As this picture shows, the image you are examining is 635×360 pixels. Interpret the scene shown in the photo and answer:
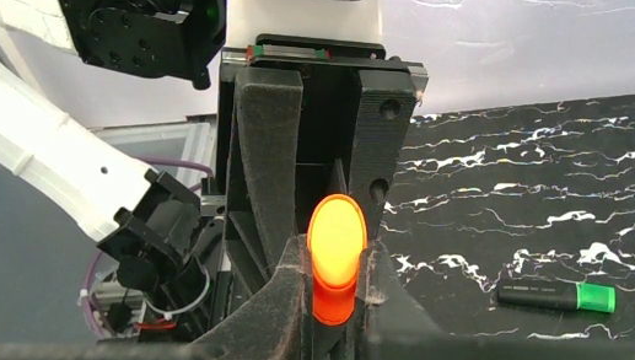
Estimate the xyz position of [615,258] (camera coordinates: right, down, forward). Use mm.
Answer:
(296, 78, 498)

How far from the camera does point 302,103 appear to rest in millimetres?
193

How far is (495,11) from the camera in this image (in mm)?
655

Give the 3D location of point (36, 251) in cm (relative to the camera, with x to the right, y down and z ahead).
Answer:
(-32.1, 8.2, 64.3)

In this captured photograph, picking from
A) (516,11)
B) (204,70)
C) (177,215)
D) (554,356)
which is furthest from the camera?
(516,11)

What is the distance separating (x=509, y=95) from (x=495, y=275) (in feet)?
1.044

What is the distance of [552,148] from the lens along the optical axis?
61.5 cm

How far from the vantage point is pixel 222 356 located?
0.235 ft

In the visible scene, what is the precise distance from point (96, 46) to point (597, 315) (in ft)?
1.484

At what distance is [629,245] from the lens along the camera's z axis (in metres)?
0.505

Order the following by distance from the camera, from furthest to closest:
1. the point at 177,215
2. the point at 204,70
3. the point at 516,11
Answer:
the point at 516,11 → the point at 177,215 → the point at 204,70

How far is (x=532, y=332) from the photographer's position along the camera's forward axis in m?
0.463

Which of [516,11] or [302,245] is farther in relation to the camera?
[516,11]

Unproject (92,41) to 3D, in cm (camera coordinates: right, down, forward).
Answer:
(-11.3, -7.1, 28.4)

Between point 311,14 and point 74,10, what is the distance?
0.152 meters

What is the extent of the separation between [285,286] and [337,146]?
0.344ft

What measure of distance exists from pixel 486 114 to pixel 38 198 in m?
0.580

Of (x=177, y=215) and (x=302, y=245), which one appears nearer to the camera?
(x=302, y=245)

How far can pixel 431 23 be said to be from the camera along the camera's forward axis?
2.188 feet

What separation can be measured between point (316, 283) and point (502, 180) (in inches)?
20.93

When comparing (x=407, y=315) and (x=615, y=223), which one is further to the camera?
(x=615, y=223)

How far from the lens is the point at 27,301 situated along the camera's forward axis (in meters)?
0.593

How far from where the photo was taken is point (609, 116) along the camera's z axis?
63.5 cm
